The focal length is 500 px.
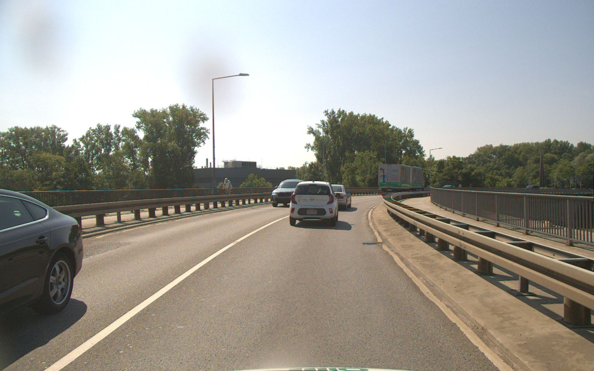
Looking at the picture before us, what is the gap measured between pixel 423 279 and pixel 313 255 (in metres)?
2.78

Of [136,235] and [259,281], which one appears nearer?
[259,281]

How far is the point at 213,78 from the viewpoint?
3538 centimetres

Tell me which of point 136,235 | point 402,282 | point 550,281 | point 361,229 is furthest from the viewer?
point 361,229

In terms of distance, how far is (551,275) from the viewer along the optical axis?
15.8 ft

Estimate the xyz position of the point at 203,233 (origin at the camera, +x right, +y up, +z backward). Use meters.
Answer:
(-2.69, -1.32, -13.59)

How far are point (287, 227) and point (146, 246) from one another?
6081 millimetres

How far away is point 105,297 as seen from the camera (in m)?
6.21

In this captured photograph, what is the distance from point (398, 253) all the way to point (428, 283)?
2808 millimetres

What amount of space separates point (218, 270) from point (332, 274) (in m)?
1.87

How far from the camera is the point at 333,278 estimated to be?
24.7 feet

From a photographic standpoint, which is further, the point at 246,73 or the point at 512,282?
the point at 246,73

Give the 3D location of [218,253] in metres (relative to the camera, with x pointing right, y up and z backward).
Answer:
(-1.65, -1.34, -9.96)

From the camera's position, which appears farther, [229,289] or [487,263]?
[487,263]

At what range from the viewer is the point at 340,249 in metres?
10.8

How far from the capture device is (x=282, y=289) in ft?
22.1

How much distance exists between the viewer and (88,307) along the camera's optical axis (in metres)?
5.73

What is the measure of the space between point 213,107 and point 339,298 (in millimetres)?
30727

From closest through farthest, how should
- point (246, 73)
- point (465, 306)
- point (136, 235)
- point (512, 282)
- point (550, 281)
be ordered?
point (550, 281) → point (465, 306) → point (512, 282) → point (136, 235) → point (246, 73)

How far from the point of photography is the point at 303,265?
8656mm

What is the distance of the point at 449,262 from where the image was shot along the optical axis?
335 inches

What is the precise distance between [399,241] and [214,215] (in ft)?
37.5

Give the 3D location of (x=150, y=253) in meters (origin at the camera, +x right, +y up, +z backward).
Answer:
(-2.97, -1.33, -9.76)
